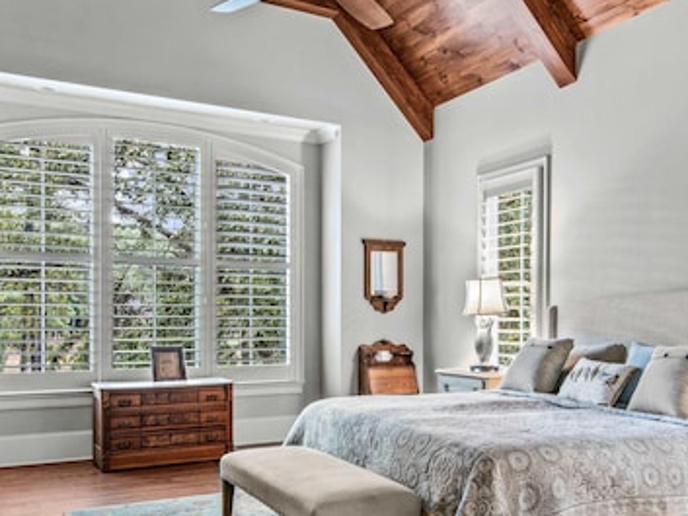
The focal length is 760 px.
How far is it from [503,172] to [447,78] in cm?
114

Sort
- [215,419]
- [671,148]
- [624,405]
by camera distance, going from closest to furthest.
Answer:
[624,405] → [671,148] → [215,419]

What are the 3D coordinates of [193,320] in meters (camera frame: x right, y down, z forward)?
(-1.28, 0.55, 6.75)

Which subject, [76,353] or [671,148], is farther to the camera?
[76,353]

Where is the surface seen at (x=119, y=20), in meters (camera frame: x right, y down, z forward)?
(-1.67, -1.79, 6.12)

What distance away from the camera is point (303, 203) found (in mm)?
7248

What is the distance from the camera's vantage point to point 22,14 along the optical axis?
230 inches

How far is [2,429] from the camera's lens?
6.08 m

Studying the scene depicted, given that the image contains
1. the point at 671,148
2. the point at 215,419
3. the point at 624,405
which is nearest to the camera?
the point at 624,405

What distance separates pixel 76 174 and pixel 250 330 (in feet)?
6.27

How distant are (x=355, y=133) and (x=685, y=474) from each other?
15.4ft

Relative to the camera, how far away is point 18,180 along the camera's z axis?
20.5 feet

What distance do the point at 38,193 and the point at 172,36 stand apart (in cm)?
163

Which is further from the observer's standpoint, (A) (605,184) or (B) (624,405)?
(A) (605,184)

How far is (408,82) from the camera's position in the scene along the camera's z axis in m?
7.08

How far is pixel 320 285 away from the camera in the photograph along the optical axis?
7305 mm

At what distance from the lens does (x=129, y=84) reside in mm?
6119

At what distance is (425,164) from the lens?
286 inches

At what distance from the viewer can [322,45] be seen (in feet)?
22.4

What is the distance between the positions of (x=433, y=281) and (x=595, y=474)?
437 cm

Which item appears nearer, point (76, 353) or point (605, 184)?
point (605, 184)

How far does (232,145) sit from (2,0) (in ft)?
6.57

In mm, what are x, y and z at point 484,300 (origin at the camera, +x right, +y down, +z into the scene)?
(1071, 326, 5657)
